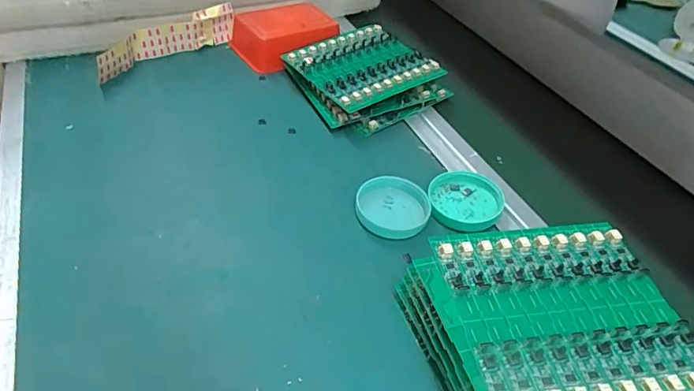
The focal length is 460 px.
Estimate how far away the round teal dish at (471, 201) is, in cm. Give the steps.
Edge pixels: (428, 198), (504, 198)
True size ~ 6.9 cm
Apparent size = 504 - 428 = 76 px
Distance from the camera = focal length * true size / apparent size = 460 * 6.9 / 76 = 41.8 cm
